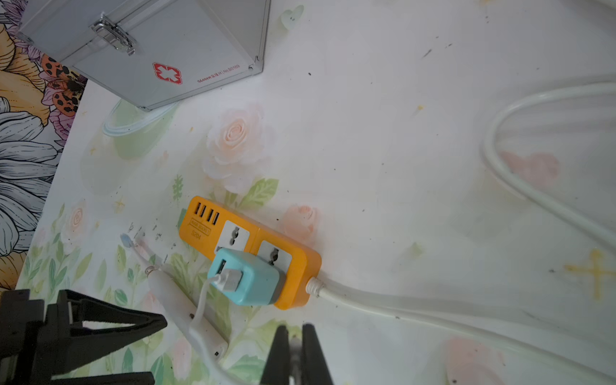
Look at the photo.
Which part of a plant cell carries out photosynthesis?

The chloroplast

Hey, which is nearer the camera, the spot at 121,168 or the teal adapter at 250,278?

teal adapter at 250,278

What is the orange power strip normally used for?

Supplying electricity to several devices

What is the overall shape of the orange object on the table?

A long rectangular bar

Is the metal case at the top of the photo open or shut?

Shut

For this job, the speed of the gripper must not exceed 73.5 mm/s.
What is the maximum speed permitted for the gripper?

73.5 mm/s

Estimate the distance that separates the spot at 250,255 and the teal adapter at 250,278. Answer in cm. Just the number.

3.3

